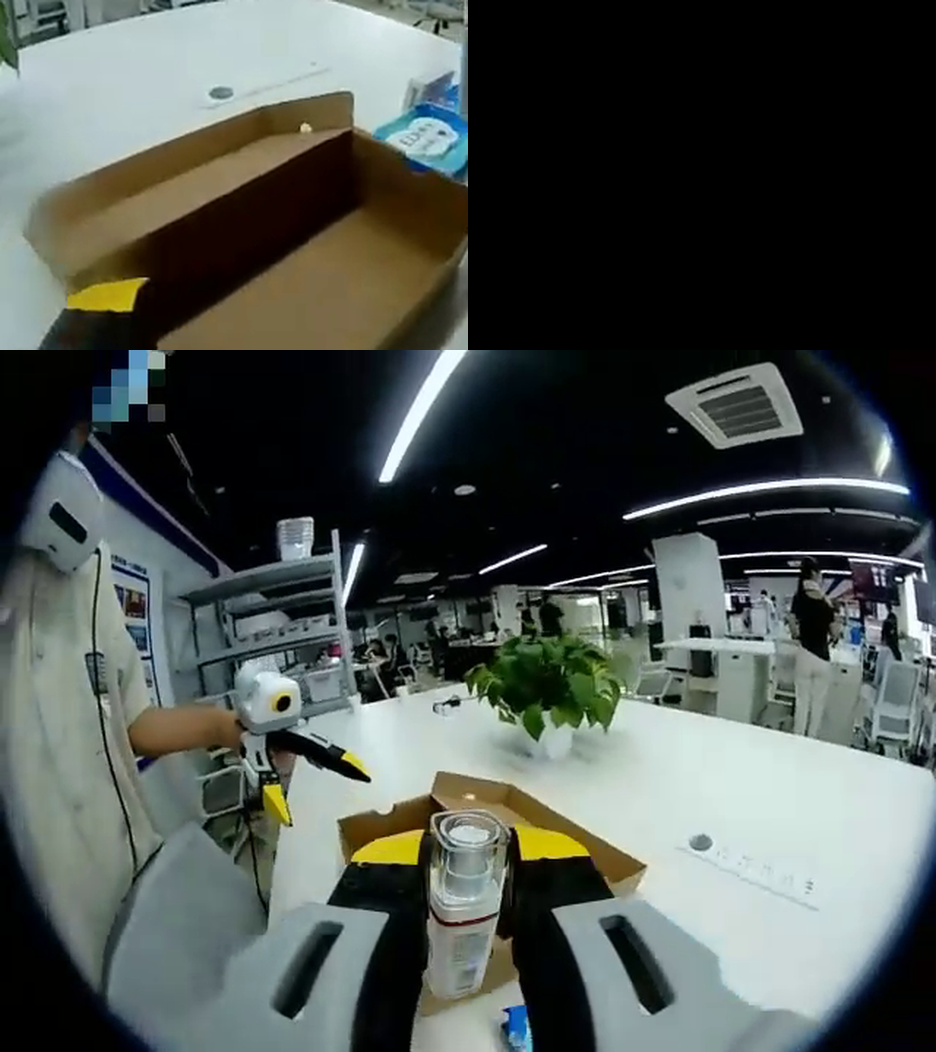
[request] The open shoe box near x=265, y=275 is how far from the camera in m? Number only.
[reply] 0.318
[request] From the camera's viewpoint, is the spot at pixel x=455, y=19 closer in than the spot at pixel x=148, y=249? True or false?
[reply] false
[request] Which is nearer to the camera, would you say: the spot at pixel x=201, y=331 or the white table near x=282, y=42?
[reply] spot at pixel x=201, y=331
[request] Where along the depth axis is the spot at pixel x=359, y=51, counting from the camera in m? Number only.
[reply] 0.730
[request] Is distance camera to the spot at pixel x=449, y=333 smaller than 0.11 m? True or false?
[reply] false
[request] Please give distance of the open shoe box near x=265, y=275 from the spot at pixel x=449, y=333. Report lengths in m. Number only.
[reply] 0.169
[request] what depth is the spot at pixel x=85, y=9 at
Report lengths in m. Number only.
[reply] 2.384
